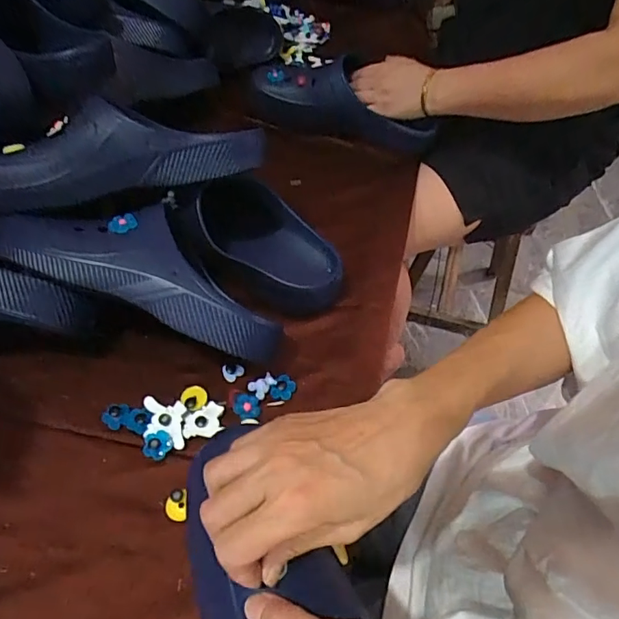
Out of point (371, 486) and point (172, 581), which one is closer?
point (371, 486)

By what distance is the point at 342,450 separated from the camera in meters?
0.26

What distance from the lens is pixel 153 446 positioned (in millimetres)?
435

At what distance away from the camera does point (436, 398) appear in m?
0.28

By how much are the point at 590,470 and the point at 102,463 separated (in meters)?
0.38

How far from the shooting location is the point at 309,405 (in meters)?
0.47

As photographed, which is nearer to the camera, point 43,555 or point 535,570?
point 535,570

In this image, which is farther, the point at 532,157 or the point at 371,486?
the point at 532,157

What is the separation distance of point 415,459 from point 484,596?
0.20 meters

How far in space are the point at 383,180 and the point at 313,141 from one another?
12.2 centimetres

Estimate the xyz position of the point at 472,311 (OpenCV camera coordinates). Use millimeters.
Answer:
(454, 5, 1365)

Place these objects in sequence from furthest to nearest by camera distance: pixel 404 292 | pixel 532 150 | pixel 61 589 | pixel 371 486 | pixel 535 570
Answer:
1. pixel 404 292
2. pixel 532 150
3. pixel 61 589
4. pixel 535 570
5. pixel 371 486

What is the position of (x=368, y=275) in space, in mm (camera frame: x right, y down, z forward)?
(67, -38, 551)

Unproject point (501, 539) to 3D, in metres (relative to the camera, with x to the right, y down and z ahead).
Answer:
(0.157, 0.188, 0.401)

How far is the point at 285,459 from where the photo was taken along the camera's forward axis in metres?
0.25

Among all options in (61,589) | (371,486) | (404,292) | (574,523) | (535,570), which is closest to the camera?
(371,486)

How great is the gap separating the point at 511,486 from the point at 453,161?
17.98 inches

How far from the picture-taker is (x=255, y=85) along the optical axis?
2.417 ft

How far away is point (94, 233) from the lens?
1.485 ft

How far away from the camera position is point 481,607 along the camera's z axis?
376 millimetres

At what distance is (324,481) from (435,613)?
0.26 metres

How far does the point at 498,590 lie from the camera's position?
37.1 centimetres

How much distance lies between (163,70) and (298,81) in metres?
0.19
